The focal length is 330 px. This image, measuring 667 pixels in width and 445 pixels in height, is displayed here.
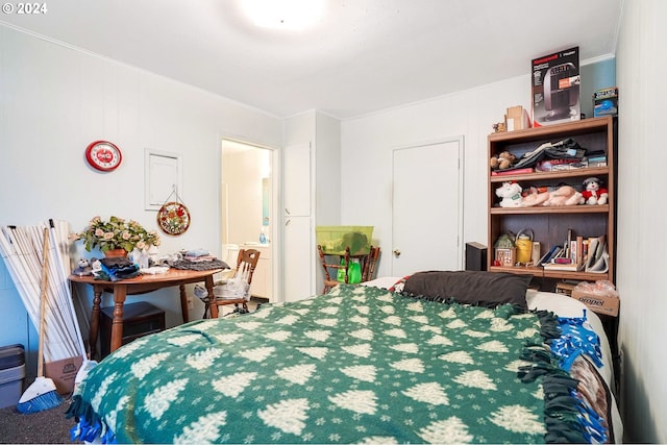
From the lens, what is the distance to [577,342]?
3.99 ft

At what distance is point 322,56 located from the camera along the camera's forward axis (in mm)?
2680

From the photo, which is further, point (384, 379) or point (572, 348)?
point (572, 348)

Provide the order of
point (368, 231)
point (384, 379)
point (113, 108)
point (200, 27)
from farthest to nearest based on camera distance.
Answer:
point (368, 231), point (113, 108), point (200, 27), point (384, 379)

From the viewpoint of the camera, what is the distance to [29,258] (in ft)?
7.34

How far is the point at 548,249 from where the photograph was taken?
9.39ft

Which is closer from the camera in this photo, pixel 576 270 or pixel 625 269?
pixel 625 269

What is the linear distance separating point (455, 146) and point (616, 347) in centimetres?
213

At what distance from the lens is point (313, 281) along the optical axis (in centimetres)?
390

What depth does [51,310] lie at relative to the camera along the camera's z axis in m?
2.27

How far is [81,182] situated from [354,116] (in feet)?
9.73

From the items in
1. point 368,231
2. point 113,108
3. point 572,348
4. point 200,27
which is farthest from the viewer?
point 368,231

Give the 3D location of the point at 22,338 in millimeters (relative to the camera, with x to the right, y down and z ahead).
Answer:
(-2212, 822, 2330)

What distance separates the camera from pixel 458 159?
3.39 metres

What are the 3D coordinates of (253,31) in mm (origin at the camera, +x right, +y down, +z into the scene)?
(-561, -1341, 2305)

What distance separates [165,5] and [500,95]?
2.86 metres

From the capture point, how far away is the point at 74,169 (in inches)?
102

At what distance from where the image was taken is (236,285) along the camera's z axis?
10.5ft

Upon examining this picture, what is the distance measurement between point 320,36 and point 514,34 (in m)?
1.40

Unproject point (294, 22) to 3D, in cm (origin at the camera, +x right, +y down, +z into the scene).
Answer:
(-26, -134, 219)

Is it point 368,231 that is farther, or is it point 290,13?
point 368,231

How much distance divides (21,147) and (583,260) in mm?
4223

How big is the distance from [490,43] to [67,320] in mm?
3696
